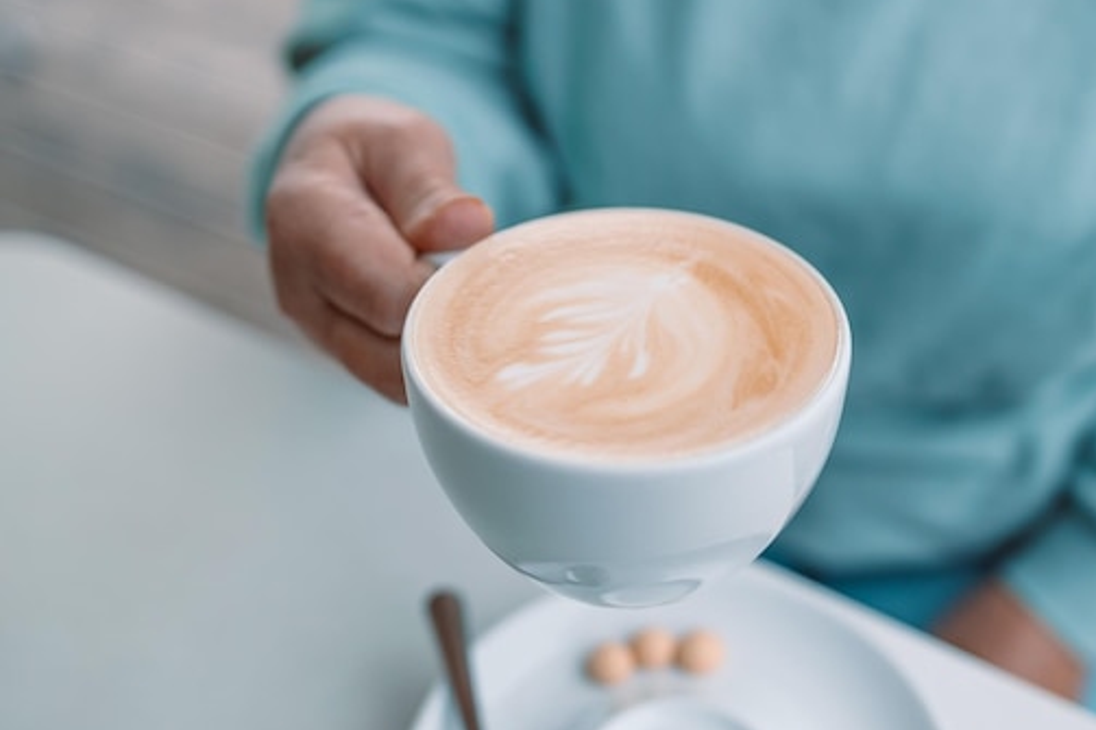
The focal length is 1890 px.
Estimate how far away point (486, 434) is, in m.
0.438
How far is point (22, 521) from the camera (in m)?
0.606
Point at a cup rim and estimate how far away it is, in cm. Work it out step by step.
Location: (665, 460)
Edges: (408, 391), (848, 356)
Apparent size = √((848 - 408)² + (391 - 356)²) = 441 px
True size ≈ 10.6 cm
Distance from the camera = focal length · true size / apparent size = 1890 · 10.6 / 441 = 45.4 cm
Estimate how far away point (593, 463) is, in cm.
42.8
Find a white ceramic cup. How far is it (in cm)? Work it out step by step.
Location: (626, 497)
Edges: (447, 493), (809, 489)
Apparent size = √((809 - 447)² + (493 - 489)²) = 362 px
True size ≈ 8.5 cm
Distance from the camera = focal length · true size / apparent size = 1890 · 8.5 / 362 = 44.4 cm
